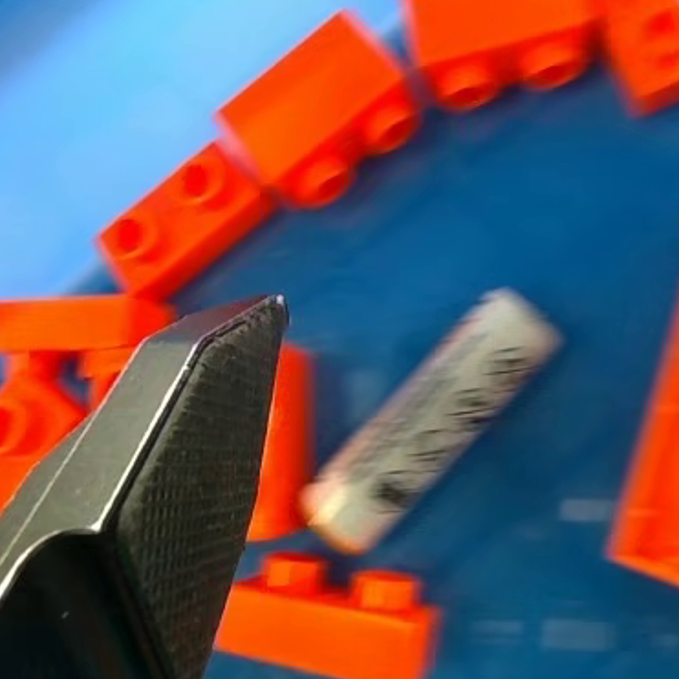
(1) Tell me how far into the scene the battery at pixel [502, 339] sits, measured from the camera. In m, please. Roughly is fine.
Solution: Estimated at 0.13 metres.
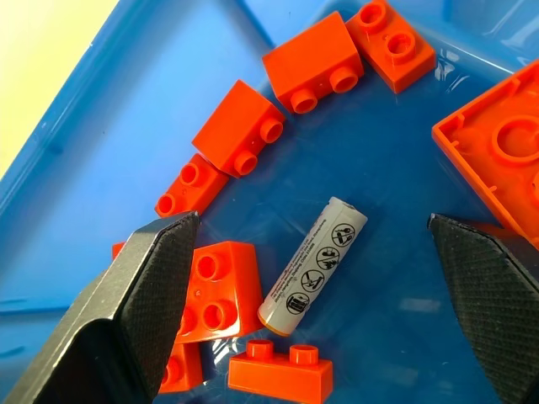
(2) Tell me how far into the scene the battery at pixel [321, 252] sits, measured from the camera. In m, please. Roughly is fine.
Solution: Estimated at 0.11 metres.
